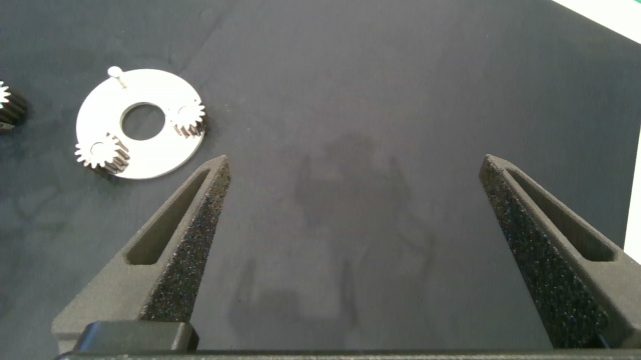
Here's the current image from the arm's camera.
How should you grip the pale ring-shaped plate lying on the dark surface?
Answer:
Gently, by its outer rim
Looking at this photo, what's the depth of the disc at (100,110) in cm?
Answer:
About 37.0 centimetres from the camera.
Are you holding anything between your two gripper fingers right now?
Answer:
No, the gripper is empty
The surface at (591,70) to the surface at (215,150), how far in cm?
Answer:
57.0 centimetres
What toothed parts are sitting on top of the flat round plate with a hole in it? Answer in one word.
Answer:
Gears
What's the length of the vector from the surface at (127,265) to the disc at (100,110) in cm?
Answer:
Estimated: 37.5 centimetres.
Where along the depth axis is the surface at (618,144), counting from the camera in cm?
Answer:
Depth: 46.6 centimetres.
